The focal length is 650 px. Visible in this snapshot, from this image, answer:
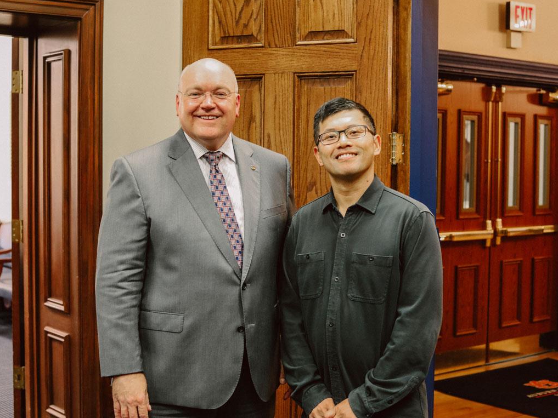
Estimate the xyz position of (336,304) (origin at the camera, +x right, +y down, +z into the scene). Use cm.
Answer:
(15, 25, 168)

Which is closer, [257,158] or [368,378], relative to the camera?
[368,378]

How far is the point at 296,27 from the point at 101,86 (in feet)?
2.79

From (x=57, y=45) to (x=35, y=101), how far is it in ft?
1.07

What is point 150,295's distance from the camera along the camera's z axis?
1.83m

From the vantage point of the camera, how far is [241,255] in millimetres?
1874

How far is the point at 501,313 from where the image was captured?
16.4 feet

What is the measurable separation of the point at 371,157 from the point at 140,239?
0.67 m

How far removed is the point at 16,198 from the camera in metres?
3.23

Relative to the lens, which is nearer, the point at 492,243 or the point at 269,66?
the point at 269,66

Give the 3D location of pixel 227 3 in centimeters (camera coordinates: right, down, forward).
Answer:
(-20, -82, 262)

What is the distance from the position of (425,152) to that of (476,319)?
8.83 ft

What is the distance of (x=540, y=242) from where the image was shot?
5.23 meters

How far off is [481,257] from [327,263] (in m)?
3.47

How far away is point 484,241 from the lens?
193 inches

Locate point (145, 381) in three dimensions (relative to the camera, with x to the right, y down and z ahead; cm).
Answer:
(-37, 48, 182)

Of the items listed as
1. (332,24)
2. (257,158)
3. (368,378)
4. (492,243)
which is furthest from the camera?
(492,243)

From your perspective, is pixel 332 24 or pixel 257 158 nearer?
pixel 257 158

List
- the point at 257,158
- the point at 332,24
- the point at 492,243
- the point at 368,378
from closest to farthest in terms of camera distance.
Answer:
1. the point at 368,378
2. the point at 257,158
3. the point at 332,24
4. the point at 492,243

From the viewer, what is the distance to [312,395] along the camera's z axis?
5.53 feet

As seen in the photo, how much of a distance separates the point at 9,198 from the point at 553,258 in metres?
5.46

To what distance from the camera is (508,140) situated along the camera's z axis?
5.04 m

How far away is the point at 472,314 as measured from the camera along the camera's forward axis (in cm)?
483
